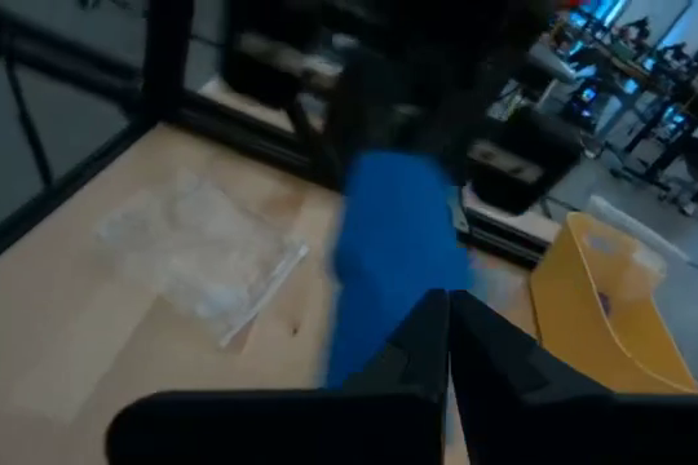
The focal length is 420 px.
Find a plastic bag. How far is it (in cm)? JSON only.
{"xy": [190, 244], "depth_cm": 42.0}
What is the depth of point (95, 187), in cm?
41.8
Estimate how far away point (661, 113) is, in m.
3.85
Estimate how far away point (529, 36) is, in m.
0.20
